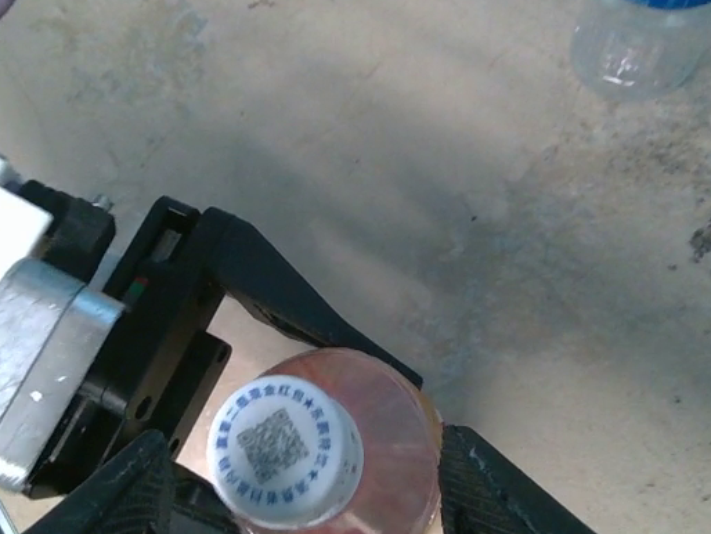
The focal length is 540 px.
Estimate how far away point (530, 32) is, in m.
0.332
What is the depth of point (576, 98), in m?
0.311
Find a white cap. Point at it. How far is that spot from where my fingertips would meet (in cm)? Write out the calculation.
Where the fingertips would meet: at (305, 456), depth ≈ 9.6 cm
White cap: at (287, 455), depth ≈ 10.8 cm
Forward = object depth - fingertip depth = 10.8 - 9.6 = 1.2 cm
Right of the fingertips ≈ -0.4 cm
Down from the fingertips ≈ 0.4 cm
Distance = sqrt(forward^2 + right^2 + down^2) = sqrt(1.2^2 + (-0.4)^2 + 0.4^2) = 1.3 cm
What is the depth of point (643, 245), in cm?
27.5
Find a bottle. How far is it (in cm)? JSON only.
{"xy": [322, 448], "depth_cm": 10.7}
